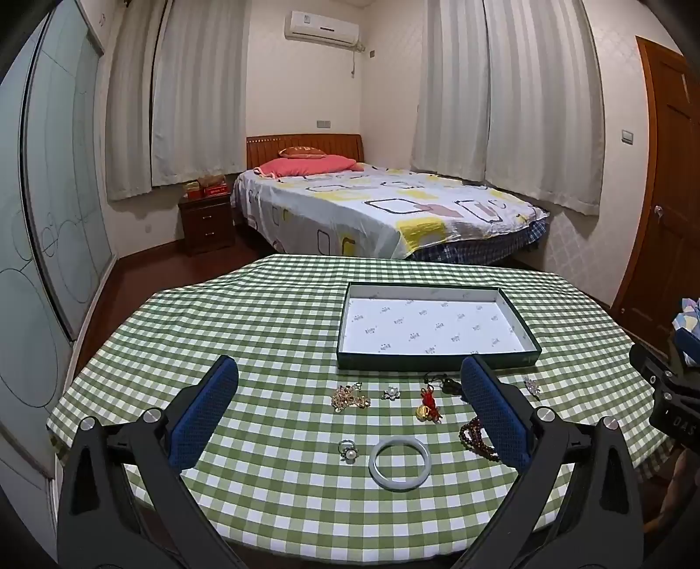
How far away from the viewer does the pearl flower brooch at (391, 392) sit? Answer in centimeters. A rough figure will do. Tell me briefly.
Approximately 34 centimetres.

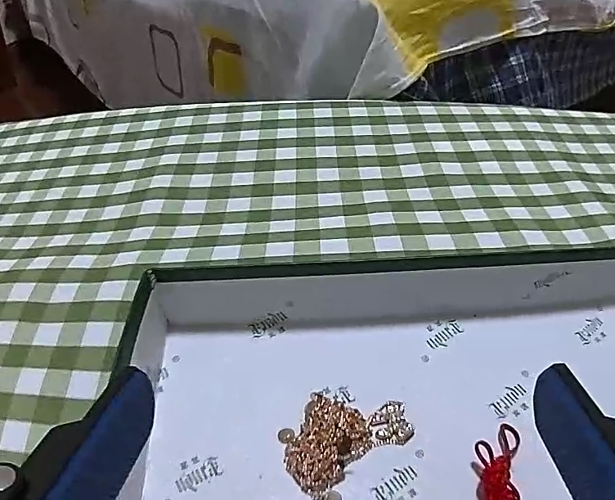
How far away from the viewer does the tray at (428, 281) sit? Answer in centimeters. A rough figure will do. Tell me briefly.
Approximately 21 centimetres.

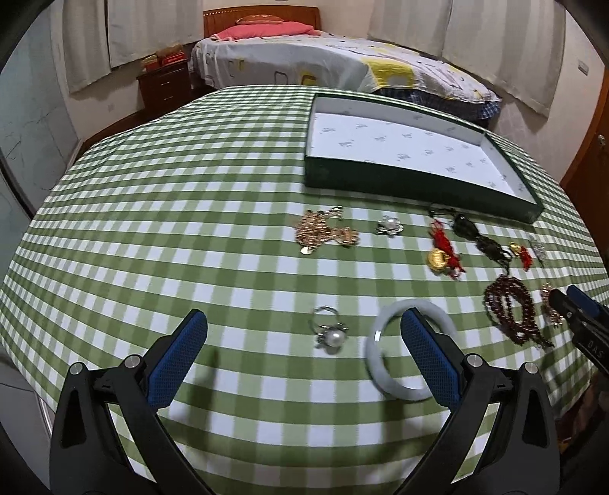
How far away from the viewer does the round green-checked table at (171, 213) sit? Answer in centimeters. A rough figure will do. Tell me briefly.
Approximately 20 centimetres.

